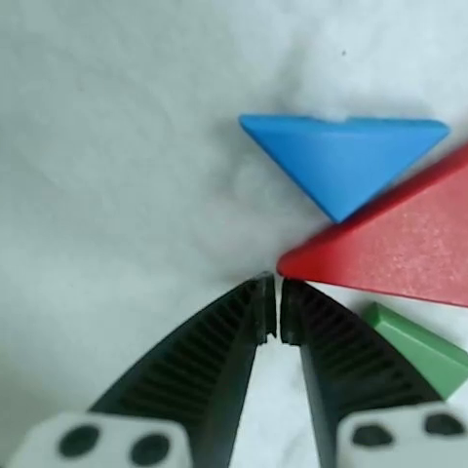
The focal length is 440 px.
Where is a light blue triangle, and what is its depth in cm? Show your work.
Pixel: (345, 156)
Opposite edges: (341, 221), (344, 120)
Size in pixels = sqrt((344 - 341)**2 + (221 - 120)**2) = 101 px
True size ~ 2.4 cm
Depth = focal length * true size / size in pixels = 440 * 2.4 / 101 = 10.5 cm
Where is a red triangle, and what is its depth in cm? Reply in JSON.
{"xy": [457, 239], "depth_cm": 11.1}
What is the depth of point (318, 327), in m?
0.106
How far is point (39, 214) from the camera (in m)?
0.115
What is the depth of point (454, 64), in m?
0.103
